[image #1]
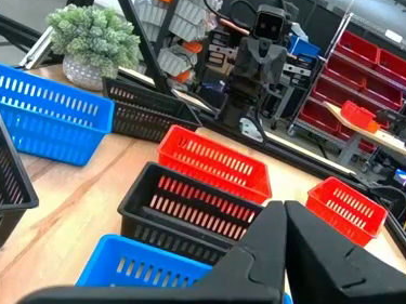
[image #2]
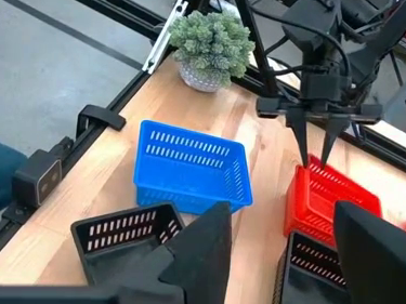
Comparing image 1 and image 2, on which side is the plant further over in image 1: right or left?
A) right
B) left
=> B)
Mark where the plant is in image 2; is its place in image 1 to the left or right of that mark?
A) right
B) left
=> B)
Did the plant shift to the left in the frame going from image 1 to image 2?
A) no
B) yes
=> A)
